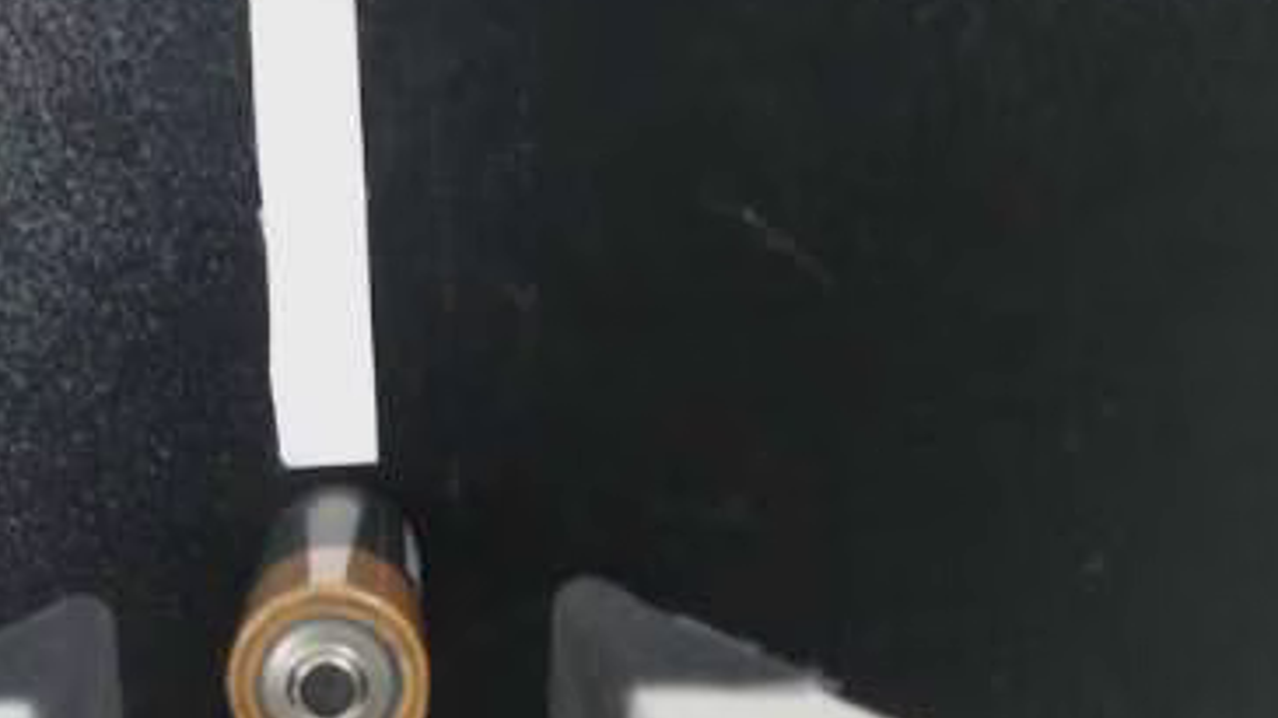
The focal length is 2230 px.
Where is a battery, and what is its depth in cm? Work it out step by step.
Pixel: (330, 653)
Edges: (236, 633), (421, 633)
Span in the image = 421 - 236 = 185 px
Real span: about 1.3 cm
Depth = focal length * real span / span in the image = 2230 * 1.3 / 185 = 15.7 cm
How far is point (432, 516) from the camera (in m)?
0.199
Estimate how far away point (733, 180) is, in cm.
19.2
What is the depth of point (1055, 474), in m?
0.197
